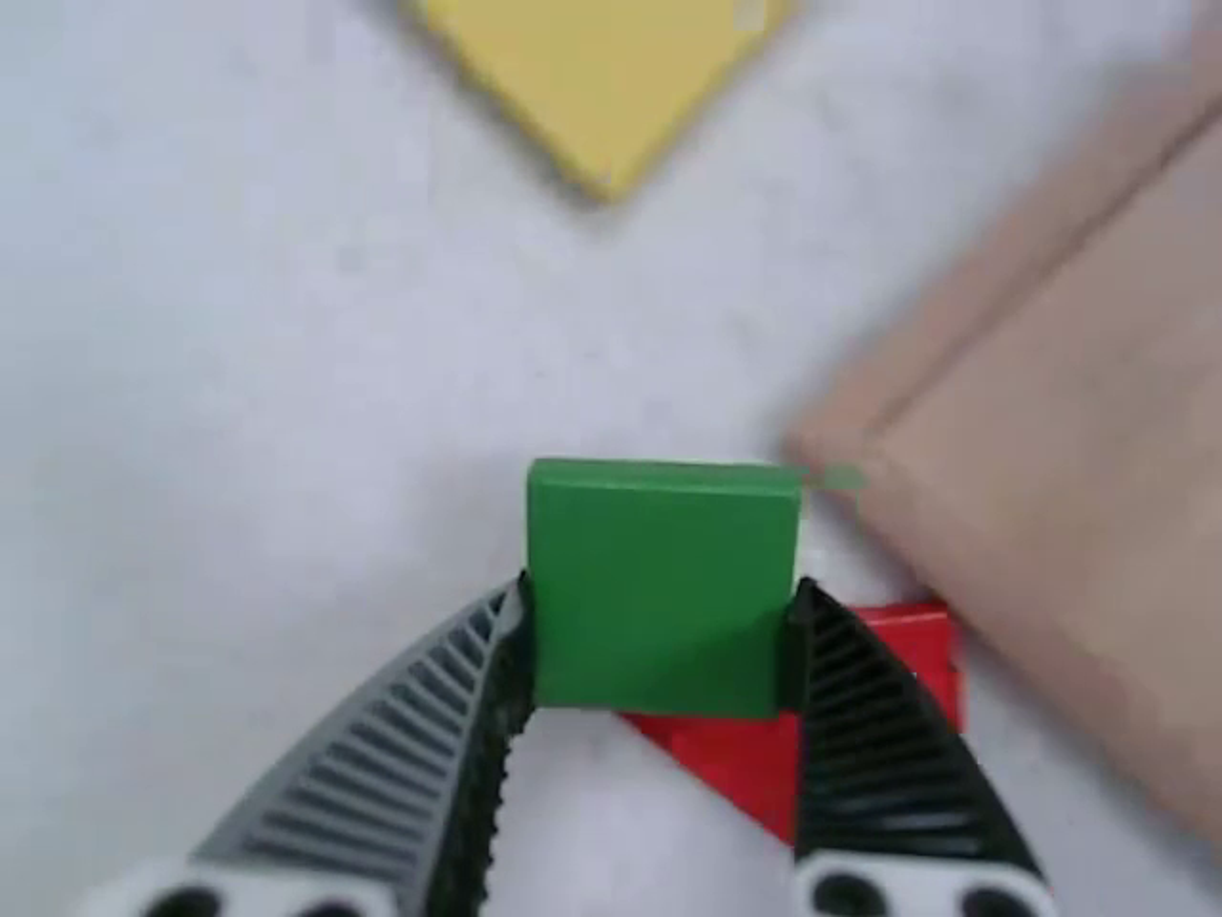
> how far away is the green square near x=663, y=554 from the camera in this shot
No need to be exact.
approximately 11 cm
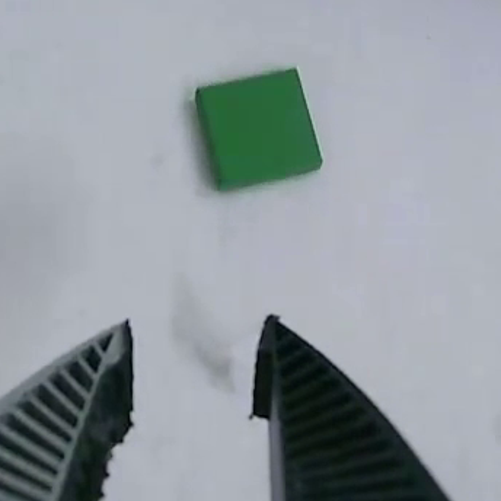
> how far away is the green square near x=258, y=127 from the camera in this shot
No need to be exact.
approximately 22 cm
